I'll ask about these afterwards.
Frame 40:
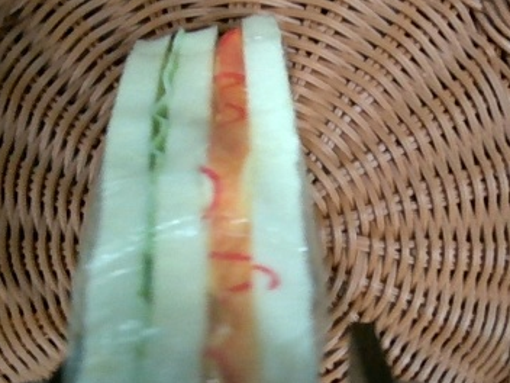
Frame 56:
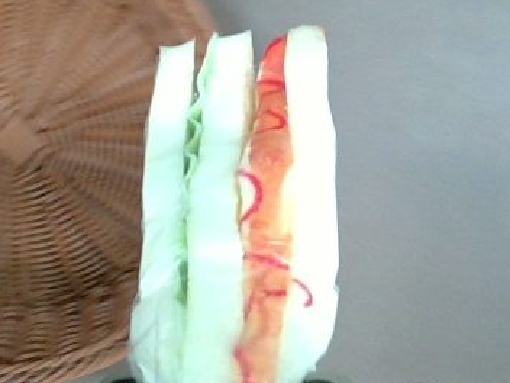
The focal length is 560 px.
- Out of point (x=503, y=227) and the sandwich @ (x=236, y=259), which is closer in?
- The sandwich @ (x=236, y=259)
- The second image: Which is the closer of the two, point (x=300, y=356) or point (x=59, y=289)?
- Point (x=300, y=356)
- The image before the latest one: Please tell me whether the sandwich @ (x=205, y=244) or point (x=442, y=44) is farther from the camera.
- Point (x=442, y=44)
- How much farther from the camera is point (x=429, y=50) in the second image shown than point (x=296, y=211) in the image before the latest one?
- 23.2 cm
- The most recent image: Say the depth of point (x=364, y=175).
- 37.6 cm
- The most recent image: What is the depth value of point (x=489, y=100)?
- 36.4 cm
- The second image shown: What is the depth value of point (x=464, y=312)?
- 38.6 cm
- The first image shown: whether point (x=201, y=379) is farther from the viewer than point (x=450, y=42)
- No
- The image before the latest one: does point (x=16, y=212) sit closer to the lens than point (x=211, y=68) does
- No
